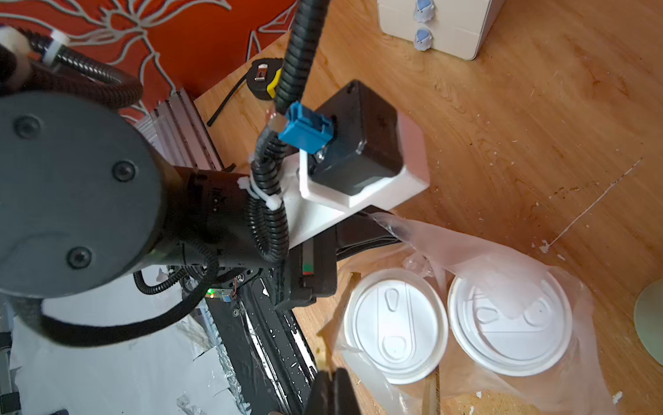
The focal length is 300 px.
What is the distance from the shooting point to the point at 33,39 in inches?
4.17

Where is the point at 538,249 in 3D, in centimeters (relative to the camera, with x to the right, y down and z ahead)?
(27.8, 5.3, 40.1)

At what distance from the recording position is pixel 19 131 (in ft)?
0.290

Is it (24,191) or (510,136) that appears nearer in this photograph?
(24,191)

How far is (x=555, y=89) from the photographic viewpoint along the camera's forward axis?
0.455 m

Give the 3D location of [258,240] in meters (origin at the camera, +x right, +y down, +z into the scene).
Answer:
(-0.040, 0.017, 0.163)

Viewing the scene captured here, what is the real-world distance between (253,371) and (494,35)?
0.631 m

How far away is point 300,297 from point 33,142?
0.427 ft

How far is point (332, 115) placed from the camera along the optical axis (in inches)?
4.89

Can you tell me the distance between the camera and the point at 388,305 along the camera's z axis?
25.3 centimetres

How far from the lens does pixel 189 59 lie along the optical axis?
601 millimetres

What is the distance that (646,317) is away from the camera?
340 millimetres

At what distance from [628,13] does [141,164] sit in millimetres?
681

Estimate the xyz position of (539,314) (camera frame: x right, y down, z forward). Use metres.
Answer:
(0.159, 0.077, 0.226)

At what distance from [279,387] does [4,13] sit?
61.4 cm

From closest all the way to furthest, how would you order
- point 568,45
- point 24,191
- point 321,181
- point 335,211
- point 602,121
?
point 24,191
point 321,181
point 335,211
point 602,121
point 568,45

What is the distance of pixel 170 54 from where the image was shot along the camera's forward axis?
57.3 centimetres

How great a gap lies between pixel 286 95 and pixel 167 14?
1.843ft

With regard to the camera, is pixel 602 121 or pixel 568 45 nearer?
pixel 602 121

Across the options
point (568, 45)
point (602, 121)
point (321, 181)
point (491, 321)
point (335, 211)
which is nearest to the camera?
point (321, 181)

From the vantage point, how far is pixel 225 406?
1.434 ft

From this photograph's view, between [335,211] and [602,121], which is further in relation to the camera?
[602,121]

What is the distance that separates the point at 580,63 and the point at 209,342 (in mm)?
697
